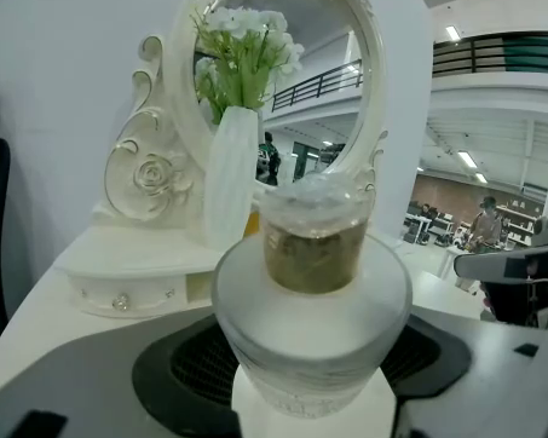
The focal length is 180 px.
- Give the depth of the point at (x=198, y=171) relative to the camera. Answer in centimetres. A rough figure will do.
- 31 centimetres
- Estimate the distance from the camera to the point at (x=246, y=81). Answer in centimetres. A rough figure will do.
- 21 centimetres
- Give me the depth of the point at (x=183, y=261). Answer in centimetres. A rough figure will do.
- 24 centimetres
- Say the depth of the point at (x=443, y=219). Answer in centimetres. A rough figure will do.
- 416 centimetres
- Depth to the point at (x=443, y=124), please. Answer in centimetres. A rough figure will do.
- 228 centimetres
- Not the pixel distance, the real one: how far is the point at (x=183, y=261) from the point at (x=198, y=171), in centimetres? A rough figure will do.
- 16 centimetres
